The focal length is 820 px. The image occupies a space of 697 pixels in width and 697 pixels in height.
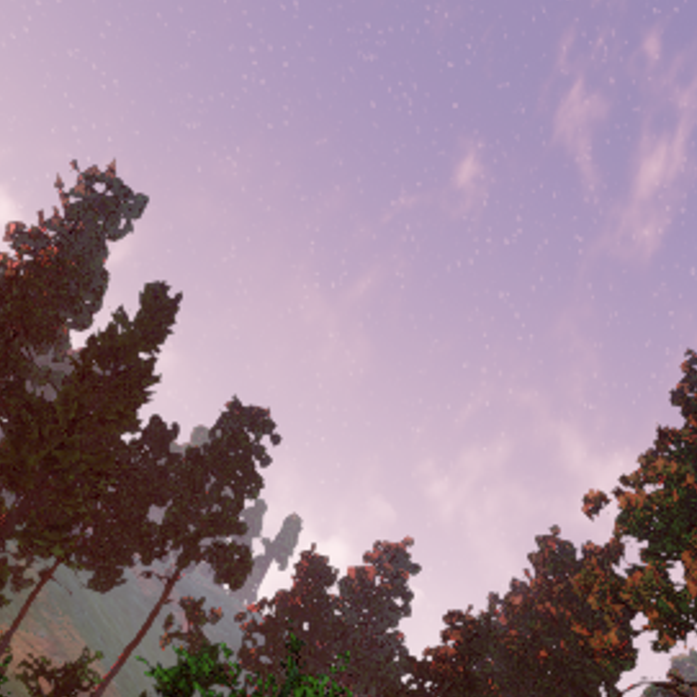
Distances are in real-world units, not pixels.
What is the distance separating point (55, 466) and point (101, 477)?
343cm

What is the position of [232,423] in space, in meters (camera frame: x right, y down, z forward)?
(-9.81, 6.06, 67.89)

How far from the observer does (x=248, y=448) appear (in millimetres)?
65635

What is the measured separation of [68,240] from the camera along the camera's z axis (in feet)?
221

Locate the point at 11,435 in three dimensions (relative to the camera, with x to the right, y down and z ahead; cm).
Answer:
(-2295, 585, 5443)

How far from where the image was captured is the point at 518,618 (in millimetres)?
71193

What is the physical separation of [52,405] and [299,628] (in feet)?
89.7

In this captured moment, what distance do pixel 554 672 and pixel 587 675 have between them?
245cm

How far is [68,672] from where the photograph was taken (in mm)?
51448

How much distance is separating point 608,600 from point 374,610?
20.9 metres

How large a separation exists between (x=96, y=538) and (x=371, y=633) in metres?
29.0

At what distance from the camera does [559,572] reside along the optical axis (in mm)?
72581

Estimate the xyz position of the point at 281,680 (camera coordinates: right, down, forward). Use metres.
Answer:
(-5.50, 25.87, 65.38)

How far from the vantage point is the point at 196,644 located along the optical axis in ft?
206

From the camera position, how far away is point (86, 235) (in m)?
70.7

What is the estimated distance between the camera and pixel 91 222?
70673 millimetres

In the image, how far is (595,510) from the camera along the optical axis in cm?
6281
